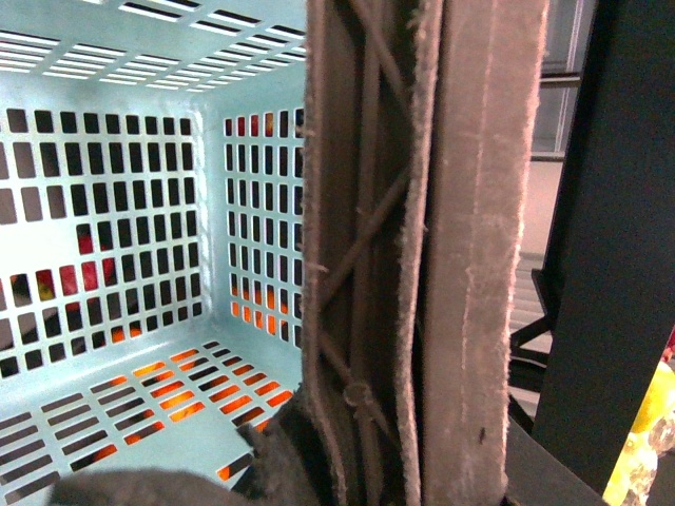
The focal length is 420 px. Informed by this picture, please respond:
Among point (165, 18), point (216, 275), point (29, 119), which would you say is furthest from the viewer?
point (216, 275)

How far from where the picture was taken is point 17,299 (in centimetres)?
27.8

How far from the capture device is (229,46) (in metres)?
0.225

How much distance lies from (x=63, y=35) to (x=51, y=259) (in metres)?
0.156

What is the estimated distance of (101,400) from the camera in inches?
11.76

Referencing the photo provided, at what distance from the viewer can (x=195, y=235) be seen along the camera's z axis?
36.1cm

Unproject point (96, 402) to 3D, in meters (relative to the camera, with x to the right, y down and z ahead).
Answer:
(-0.171, 0.102, 0.297)

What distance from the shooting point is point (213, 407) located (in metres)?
0.301

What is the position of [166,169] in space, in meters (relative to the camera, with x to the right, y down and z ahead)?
(-0.134, -0.070, 0.329)

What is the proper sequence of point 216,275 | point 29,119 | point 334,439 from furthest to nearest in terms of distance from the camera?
point 216,275, point 29,119, point 334,439

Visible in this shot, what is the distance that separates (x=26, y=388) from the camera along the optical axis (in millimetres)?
291

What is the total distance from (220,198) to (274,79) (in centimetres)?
11.4

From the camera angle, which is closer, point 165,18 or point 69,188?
point 165,18

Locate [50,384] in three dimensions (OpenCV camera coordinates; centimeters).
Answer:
(-20.7, 9.1, 30.1)

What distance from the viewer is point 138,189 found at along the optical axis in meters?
0.319

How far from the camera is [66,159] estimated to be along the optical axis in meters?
0.279

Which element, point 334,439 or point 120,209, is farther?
point 120,209

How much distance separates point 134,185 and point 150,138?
37 mm

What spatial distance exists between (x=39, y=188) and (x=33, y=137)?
3.2 centimetres

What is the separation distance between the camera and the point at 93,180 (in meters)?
0.294

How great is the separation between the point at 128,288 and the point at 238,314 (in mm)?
93

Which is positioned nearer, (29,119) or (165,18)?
(165,18)

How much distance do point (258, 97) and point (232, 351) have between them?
0.684ft
